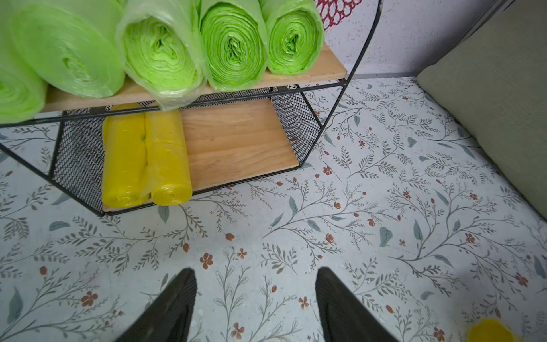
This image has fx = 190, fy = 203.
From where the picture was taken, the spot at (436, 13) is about 443 millimeters away.
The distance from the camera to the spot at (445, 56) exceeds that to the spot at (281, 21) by 318 millimeters.
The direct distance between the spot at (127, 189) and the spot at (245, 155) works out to 159 millimeters.
